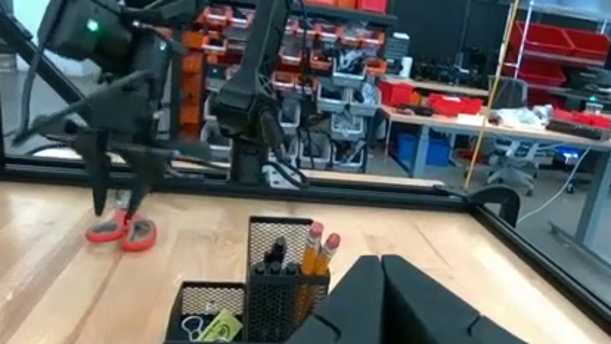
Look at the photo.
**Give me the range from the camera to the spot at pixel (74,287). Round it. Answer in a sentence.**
It's roughly 44 cm from the lens.

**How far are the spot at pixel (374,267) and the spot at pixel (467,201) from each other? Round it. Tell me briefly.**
About 71 cm.

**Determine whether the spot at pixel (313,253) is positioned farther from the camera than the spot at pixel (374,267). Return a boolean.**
true

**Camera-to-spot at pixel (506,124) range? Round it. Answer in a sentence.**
It's roughly 236 cm from the lens.

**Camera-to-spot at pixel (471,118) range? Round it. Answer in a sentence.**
That's 228 cm.

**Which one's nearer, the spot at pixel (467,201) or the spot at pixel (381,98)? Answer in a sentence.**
The spot at pixel (467,201) sits closer.

